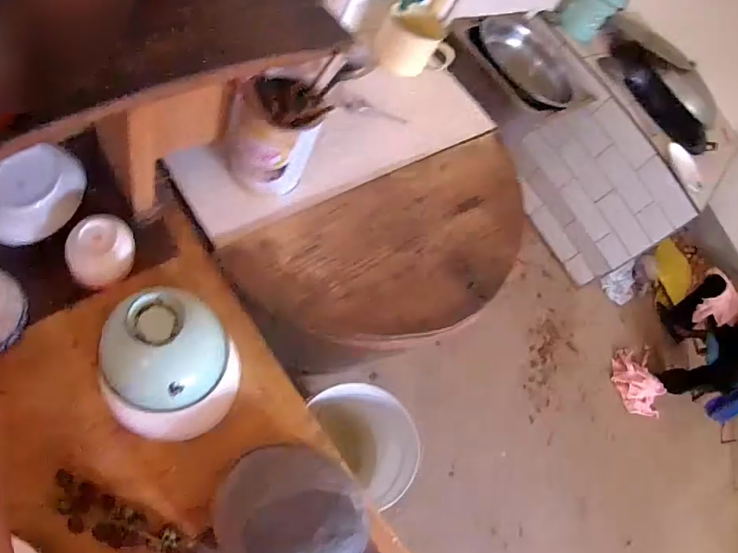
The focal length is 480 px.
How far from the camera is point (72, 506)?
45.3cm

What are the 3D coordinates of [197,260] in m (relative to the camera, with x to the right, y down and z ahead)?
(-0.248, -0.022, 0.668)

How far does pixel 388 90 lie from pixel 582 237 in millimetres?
1094

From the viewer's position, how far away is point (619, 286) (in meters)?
1.853

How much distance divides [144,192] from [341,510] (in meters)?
0.489

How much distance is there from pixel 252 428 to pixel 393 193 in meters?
0.476

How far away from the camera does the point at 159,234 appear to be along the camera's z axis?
652mm

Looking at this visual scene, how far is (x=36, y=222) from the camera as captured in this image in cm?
56.6

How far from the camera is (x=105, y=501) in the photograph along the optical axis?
1.561 ft

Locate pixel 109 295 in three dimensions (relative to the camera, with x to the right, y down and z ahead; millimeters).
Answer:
(-356, 29, 596)

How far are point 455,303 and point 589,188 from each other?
1.007 m

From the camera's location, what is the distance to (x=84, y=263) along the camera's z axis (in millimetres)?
572

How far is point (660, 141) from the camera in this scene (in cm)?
129.9

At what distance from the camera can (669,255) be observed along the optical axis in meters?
2.170

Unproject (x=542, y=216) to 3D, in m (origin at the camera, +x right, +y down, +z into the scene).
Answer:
(0.669, -0.225, 1.763)

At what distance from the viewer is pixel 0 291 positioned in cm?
48.5

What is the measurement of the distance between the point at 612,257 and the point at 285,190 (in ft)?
4.478
